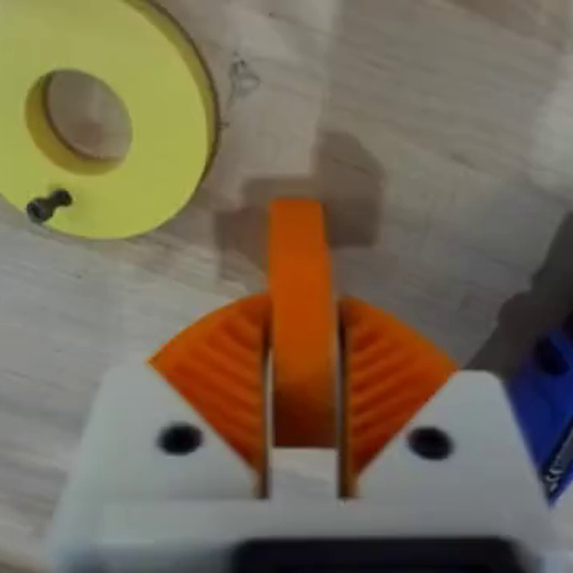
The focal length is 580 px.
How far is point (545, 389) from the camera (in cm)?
22.5
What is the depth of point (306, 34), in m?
0.19
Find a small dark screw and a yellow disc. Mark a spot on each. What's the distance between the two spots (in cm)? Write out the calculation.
Small dark screw: pixel (43, 207), depth ≈ 20.1 cm
Yellow disc: pixel (29, 38), depth ≈ 18.3 cm
Difference across the image ≈ 5.1 cm
Depth difference = 20.1 - 18.3 = 1.8 cm
Total distance = √(difference across the image² + depth difference²) = √(5.1² + 1.8²) = 5.4 cm
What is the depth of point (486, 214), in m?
0.22
